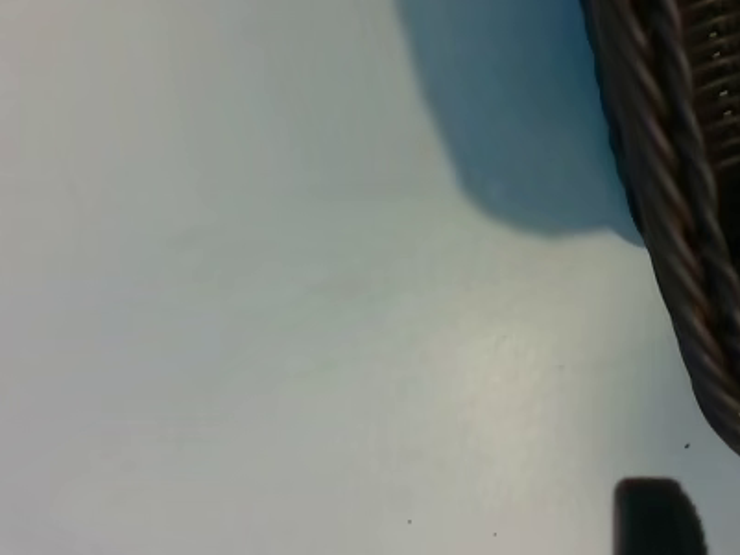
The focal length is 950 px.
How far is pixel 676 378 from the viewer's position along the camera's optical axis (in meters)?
0.315

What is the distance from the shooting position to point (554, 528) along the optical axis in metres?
0.324

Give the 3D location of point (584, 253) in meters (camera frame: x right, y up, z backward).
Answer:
(0.068, 0.007, -0.297)

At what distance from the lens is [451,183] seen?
283mm

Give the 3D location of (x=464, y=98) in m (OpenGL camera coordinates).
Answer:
(0.027, 0.052, -0.276)

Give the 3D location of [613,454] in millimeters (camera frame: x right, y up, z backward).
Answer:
(82, -60, -320)

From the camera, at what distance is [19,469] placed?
288 millimetres

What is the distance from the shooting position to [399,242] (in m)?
0.286

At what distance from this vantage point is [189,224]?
0.274 meters

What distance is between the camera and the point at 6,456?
286 mm

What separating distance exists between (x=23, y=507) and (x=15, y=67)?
12.6 centimetres

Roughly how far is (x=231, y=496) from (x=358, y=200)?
9.9 centimetres

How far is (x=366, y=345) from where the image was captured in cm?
29.4

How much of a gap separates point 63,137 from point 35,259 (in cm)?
3.4

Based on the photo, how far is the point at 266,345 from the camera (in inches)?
11.37

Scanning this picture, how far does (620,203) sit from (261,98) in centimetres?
11.6

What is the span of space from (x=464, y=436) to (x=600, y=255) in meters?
0.073

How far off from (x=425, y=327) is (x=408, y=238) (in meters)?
0.029
